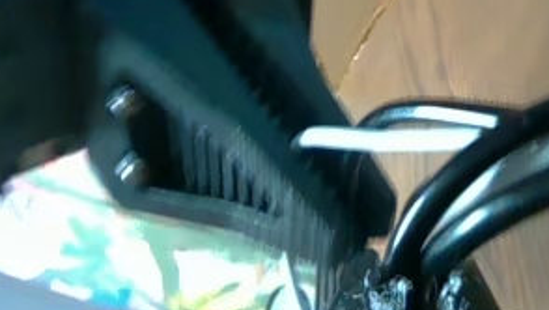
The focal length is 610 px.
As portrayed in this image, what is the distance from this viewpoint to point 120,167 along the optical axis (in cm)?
16.1

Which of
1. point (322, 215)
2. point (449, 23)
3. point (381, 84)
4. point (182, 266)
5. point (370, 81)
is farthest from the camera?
point (182, 266)

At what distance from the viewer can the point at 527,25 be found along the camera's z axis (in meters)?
0.460

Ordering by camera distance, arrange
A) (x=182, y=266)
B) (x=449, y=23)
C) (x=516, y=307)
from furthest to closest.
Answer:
(x=182, y=266)
(x=449, y=23)
(x=516, y=307)

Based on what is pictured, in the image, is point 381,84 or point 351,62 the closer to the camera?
point 381,84

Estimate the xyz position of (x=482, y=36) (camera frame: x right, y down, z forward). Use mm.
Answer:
(192, -109, 533)

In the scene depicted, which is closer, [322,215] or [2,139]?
[322,215]

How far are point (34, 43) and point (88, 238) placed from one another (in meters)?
1.244

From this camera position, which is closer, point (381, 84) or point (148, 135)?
point (148, 135)

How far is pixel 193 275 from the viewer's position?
1.384m

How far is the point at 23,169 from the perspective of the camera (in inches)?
6.93

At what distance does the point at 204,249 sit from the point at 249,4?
1.209 metres

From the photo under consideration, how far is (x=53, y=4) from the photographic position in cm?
14.2

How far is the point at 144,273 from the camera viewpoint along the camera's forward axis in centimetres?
139.4

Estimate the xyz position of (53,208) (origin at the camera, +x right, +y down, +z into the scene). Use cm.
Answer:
(-41.4, 9.6, 129.0)

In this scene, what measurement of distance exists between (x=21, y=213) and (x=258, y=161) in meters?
1.278

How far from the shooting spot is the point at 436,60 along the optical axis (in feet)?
2.058

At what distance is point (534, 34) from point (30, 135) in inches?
15.44

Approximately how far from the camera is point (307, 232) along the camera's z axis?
0.129m

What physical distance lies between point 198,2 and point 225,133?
39 mm

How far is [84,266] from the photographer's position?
1397 mm

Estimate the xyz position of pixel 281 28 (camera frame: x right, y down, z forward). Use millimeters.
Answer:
(2, -30, 145)

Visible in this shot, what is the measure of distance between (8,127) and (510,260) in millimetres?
317
